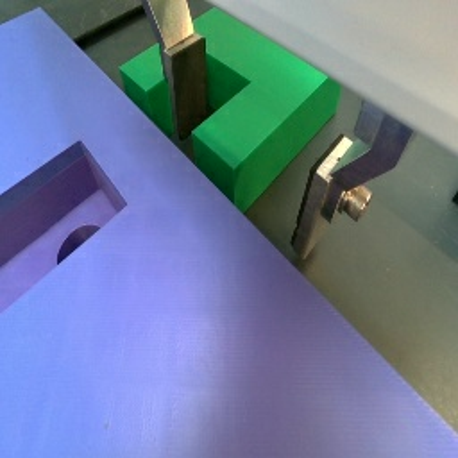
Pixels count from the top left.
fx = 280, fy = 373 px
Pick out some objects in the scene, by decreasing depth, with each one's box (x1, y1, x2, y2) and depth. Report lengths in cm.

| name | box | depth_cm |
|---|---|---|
| green U-shaped block | [120, 9, 340, 211] | 14.8 |
| purple plastic board | [0, 11, 458, 458] | 6.8 |

